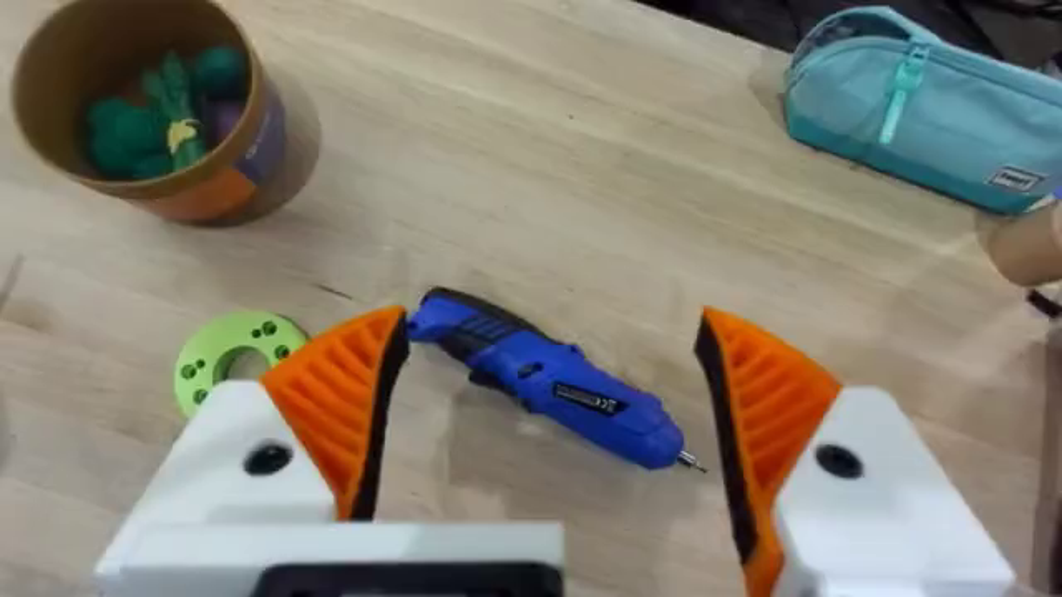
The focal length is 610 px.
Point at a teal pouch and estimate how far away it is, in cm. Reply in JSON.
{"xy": [921, 100], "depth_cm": 42.7}
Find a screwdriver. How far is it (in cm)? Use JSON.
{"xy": [548, 382], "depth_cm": 39.5}
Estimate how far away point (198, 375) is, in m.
0.402
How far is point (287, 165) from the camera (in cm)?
45.7
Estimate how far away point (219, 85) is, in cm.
39.8
